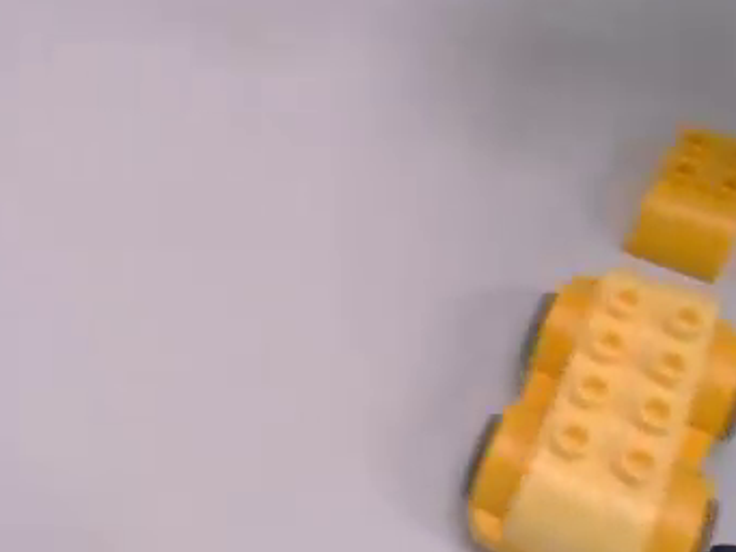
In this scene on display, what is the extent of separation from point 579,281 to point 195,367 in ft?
0.416

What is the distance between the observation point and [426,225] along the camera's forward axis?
318 mm

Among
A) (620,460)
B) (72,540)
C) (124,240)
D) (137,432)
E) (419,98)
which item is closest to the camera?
(620,460)

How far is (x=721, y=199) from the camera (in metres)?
0.291

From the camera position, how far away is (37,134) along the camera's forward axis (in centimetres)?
35.7

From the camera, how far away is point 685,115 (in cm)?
35.0

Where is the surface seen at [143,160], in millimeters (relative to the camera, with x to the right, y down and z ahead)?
(-93, -48, 344)

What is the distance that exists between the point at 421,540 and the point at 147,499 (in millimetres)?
84

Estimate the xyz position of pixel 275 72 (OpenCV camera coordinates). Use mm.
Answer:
(-42, -91, 376)

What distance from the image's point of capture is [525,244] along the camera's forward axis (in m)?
0.311

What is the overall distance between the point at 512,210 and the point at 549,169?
26 mm

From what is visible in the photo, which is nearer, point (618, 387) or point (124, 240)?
point (618, 387)

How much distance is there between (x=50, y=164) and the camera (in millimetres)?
345

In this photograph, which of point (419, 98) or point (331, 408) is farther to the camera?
point (419, 98)

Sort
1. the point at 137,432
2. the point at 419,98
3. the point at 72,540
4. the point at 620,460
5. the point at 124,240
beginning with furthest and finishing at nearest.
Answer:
the point at 419,98
the point at 124,240
the point at 137,432
the point at 72,540
the point at 620,460

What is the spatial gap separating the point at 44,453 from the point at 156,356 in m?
0.049

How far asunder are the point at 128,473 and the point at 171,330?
55mm

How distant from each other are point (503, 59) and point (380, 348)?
159 millimetres

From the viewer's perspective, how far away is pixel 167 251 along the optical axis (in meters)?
0.314

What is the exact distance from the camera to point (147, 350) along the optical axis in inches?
11.26

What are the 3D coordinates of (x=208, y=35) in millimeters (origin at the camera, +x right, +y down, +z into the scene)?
(-76, -114, 395)

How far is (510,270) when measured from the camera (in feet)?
0.996

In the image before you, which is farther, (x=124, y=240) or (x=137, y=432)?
(x=124, y=240)
